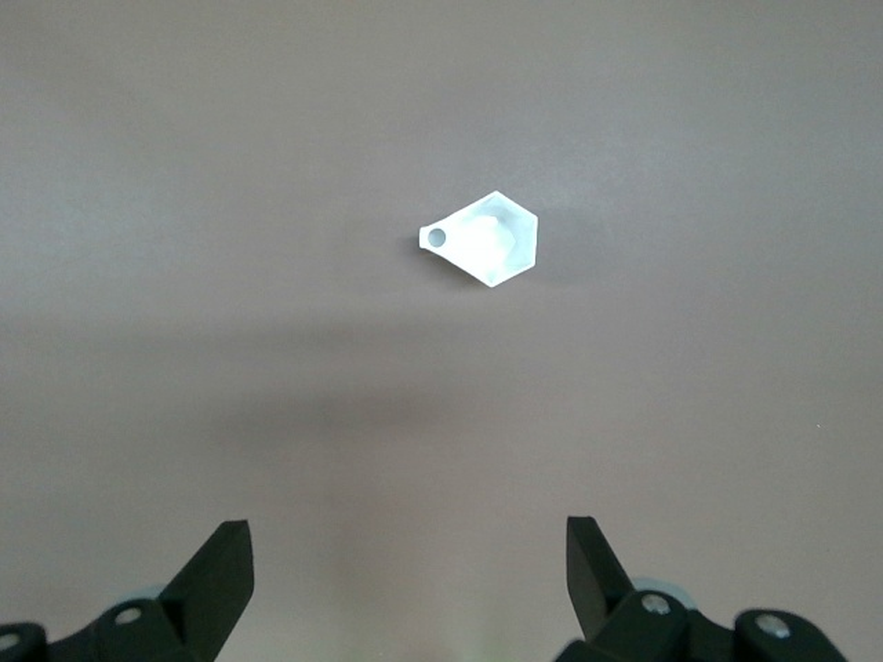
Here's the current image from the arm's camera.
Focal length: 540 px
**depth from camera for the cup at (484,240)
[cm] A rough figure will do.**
That's 57 cm.

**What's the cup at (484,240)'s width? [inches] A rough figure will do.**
I'd put it at 4 in.

